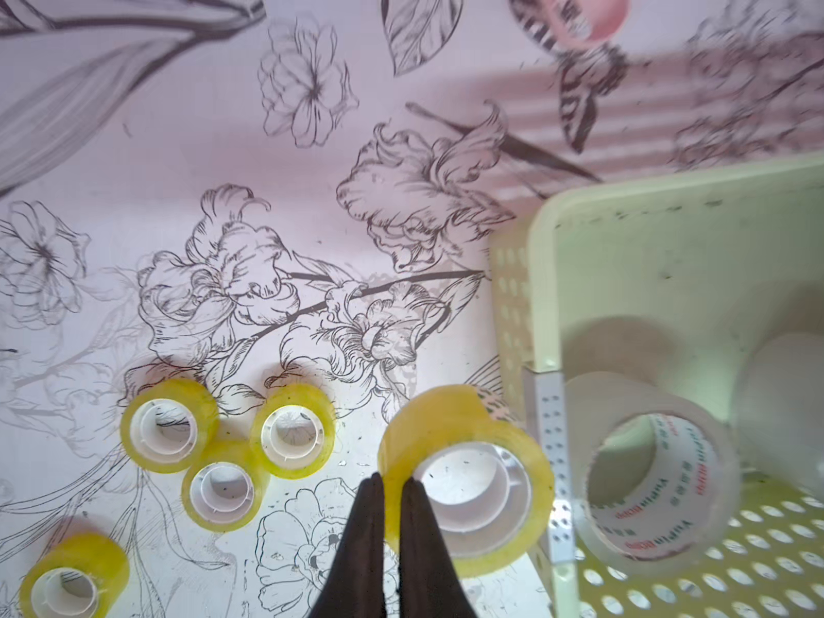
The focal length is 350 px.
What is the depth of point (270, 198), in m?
0.198
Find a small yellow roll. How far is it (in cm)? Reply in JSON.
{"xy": [294, 419], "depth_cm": 21.4}
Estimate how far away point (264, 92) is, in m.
0.192
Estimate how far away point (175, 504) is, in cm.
21.3
